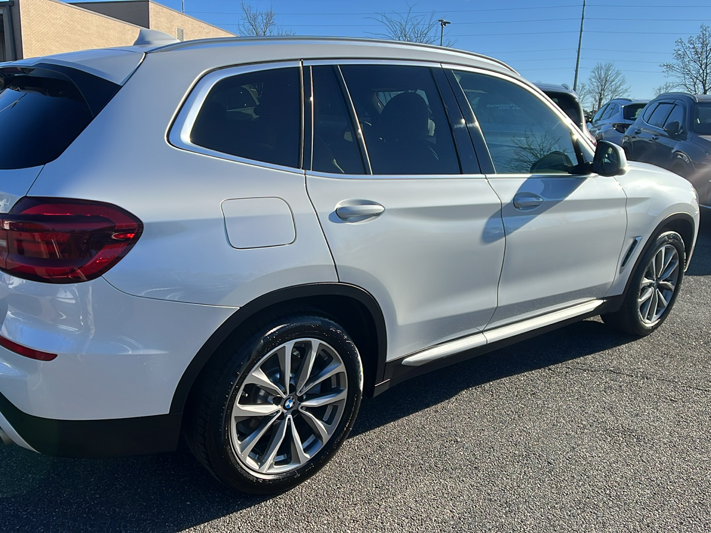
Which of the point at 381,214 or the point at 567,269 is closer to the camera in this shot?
the point at 381,214

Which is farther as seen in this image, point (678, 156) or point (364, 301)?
point (678, 156)

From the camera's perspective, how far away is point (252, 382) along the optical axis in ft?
7.87

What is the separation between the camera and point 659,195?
420 cm

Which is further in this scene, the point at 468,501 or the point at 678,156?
the point at 678,156

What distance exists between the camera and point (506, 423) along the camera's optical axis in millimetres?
3300

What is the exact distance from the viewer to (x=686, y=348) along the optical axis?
4.43m

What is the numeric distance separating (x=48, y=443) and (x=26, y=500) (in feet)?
1.82

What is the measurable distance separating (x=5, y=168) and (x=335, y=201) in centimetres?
122

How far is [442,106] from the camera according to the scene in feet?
10.3

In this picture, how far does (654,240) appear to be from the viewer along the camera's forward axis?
167 inches

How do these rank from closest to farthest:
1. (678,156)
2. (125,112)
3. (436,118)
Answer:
(125,112) → (436,118) → (678,156)

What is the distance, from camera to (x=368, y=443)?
3054 millimetres

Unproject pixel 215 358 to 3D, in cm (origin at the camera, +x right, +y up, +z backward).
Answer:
(-52, -34, -232)

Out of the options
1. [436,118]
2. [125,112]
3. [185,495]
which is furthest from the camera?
[436,118]

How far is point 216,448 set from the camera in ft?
7.72

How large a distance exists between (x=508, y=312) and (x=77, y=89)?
2.35 metres

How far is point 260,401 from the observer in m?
2.50

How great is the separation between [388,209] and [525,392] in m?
1.61

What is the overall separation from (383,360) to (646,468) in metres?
1.31

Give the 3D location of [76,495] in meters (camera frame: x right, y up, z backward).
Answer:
(-1.15, -0.94, -2.53)

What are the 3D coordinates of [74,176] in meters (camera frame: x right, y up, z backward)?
(-0.92, 0.29, -2.03)

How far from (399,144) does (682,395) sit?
89.3 inches
